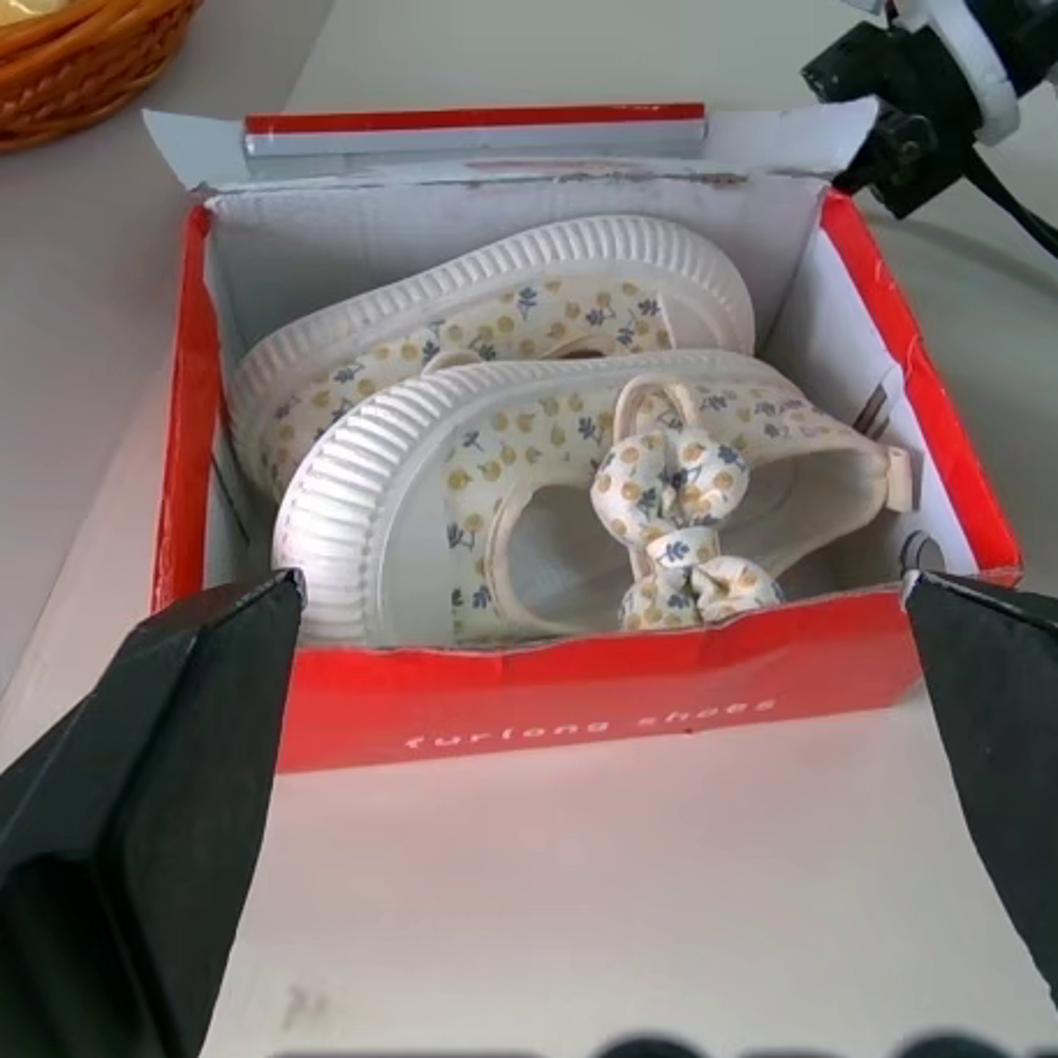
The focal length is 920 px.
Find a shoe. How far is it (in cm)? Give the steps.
Position in the image: (436, 522)
Edge pixels: (278, 518), (895, 478)
Apparent size = √((895 − 278)² + (518 − 478)²) = 618 px
Real size ≈ 15.2 cm
Distance = focal length × real size / apparent size = 920 × 15.2 / 618 = 22.6 cm
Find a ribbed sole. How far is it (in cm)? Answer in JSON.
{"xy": [325, 336], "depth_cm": 24.6}
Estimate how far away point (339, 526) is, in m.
0.201
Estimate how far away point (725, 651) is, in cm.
20.5
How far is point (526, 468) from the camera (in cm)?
21.9
